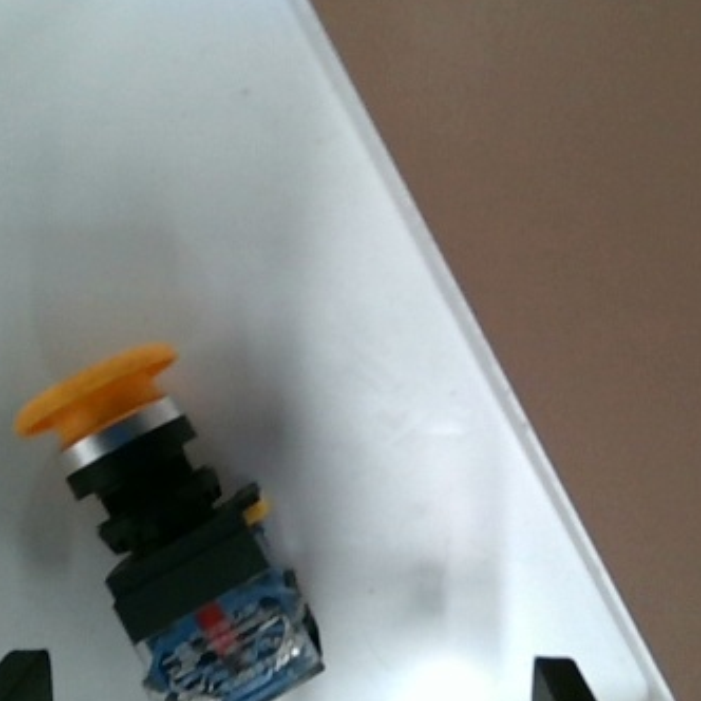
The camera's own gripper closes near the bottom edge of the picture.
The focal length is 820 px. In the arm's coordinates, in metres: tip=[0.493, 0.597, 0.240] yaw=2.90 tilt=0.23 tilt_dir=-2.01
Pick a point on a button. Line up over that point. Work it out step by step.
Button: pixel (169, 526)
Going straight down, the gripper lands at: (300, 660)
Error right in the image ≈ -0.028 m
Error up in the image ≈ 0.029 m
Image right, in the arm's axes = (cos(yaw), sin(yaw)) = (cos(2.90), sin(2.90)) = (-0.971, 0.239)
Image up, in the arm's axes = (-sin(yaw), cos(yaw)) = (-0.239, -0.971)
Move = error right × image right + error up × image up = -0.028 × (-0.971, 0.239) + 0.029 × (-0.239, -0.971) = (0.020, -0.035) m
New position = tip + move = (0.493, 0.597) + (0.020, -0.035) = (0.513, 0.562) m
Length of the move = √(0.020² + (-0.035)²) = 0.040 m
Already lined up (within 0.02 m)? 0.040 ≥ 0.02, so no
